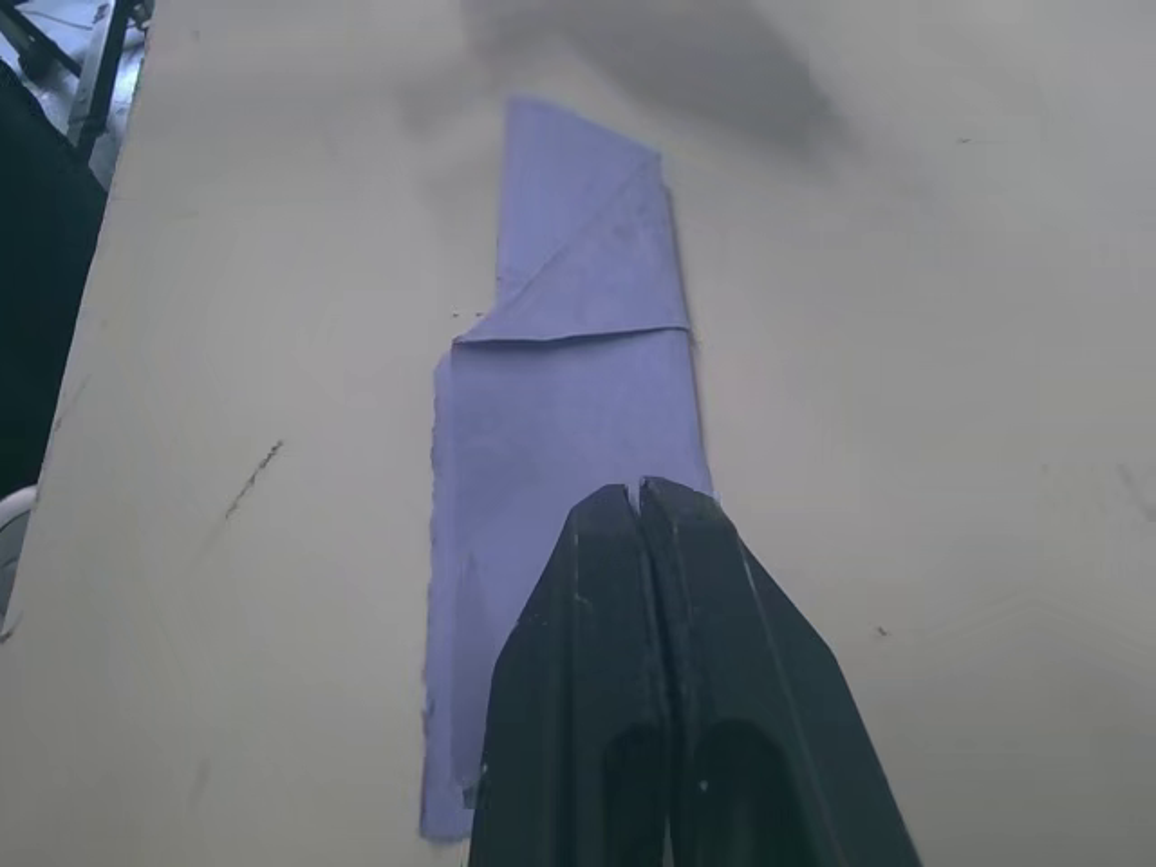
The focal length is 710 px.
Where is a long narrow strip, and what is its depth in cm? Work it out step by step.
Position in the image: (569, 414)
Opposite edges: (433, 468), (709, 476)
Size in the image = sqrt((709 - 433)^2 + (476 - 468)^2) = 276 px
Real size ≈ 4.3 cm
Depth = focal length * real size / size in the image = 710 * 4.3 / 276 = 11.1 cm
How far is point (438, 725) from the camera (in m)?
0.091
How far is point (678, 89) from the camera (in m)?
0.154
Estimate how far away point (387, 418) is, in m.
0.118
